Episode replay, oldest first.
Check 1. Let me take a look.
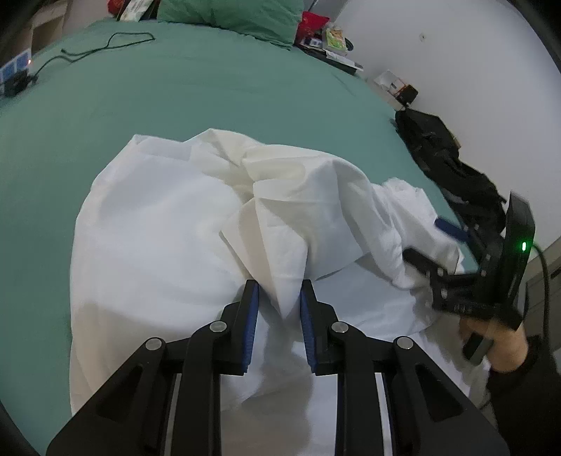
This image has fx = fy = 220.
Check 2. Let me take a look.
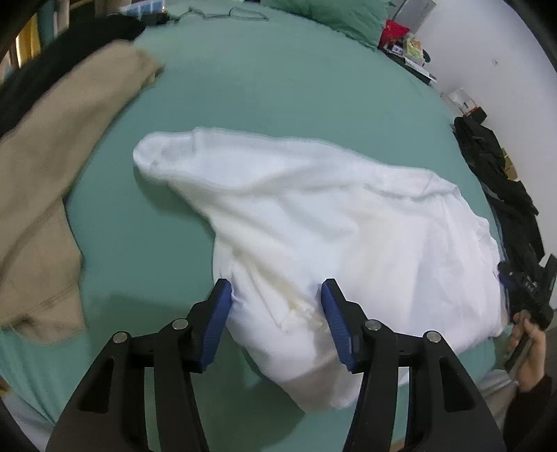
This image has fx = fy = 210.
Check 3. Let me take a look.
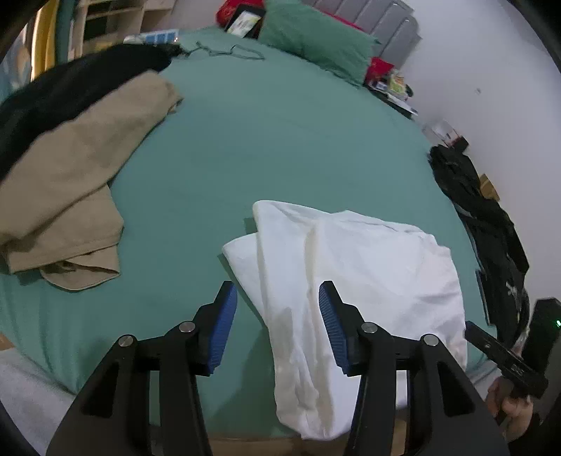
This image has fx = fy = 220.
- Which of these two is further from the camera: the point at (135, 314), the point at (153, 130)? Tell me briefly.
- The point at (153, 130) is more distant.
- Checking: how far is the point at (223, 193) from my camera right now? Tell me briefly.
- Roughly 216 mm.
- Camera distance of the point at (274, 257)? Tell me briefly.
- Its depth is about 175 mm.
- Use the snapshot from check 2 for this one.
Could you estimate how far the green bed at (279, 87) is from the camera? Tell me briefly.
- The depth is 243 mm.
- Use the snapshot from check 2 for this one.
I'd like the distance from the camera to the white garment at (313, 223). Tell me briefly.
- Depth: 155 mm.
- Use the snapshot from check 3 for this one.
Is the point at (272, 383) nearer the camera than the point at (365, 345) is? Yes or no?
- no
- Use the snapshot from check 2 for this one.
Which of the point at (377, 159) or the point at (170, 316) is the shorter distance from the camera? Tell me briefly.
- That's the point at (170, 316).
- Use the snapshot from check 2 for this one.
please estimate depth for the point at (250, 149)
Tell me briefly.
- Depth: 163 mm.
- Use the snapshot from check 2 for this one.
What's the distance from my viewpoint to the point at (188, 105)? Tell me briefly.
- Around 184 mm.
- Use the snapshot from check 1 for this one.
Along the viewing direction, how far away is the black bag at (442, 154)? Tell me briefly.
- Estimated at 453 mm.
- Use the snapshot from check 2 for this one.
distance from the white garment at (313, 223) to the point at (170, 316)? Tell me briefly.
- I'd say 118 mm.
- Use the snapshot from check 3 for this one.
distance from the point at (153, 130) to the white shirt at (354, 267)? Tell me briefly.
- roughly 291 mm
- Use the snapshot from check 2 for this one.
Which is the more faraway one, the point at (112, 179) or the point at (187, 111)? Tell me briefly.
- The point at (187, 111), I'd say.
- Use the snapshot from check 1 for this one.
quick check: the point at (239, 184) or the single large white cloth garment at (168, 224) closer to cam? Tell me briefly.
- Pretty sure it's the single large white cloth garment at (168, 224).
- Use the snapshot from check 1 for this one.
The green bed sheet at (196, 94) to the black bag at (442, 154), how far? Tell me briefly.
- 613 mm or so.
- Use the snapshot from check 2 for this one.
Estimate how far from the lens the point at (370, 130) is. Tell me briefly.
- Its depth is about 267 mm.
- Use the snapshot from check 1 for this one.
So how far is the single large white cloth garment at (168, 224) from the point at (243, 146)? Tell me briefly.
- Around 89 mm, point to point.
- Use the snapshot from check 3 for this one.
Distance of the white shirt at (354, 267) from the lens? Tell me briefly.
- Approximately 199 mm.
